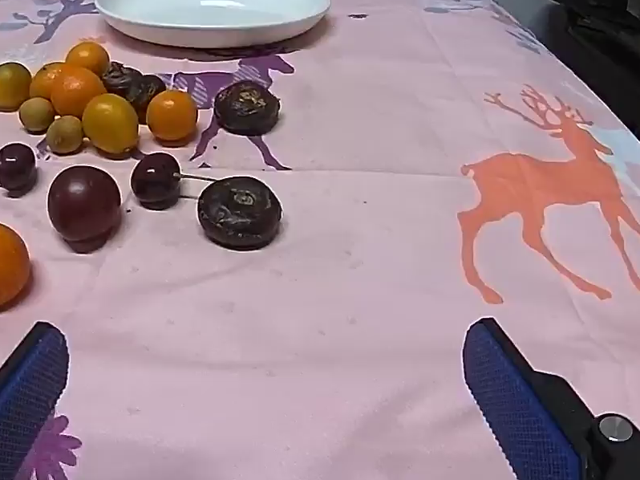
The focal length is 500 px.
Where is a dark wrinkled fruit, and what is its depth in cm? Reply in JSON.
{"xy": [240, 213], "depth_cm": 24.9}
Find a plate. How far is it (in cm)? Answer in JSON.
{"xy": [191, 7], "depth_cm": 55.1}
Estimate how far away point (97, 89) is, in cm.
32.5
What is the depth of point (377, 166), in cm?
31.2
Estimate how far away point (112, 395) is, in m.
0.167
